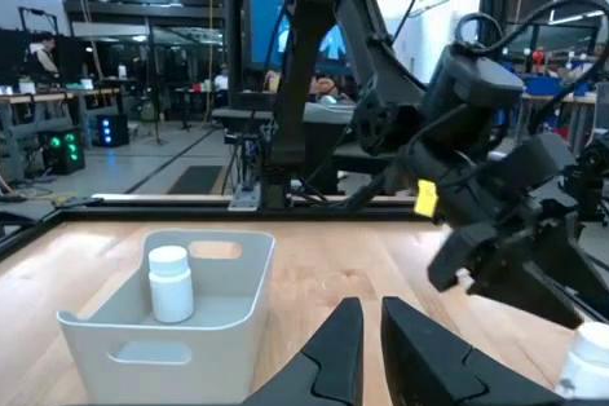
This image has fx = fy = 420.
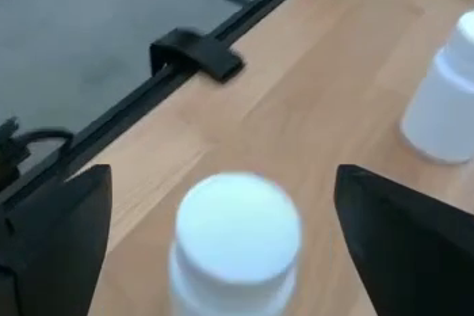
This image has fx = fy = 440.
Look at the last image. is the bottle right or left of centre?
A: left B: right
B
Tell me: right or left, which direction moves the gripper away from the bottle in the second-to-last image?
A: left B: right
B
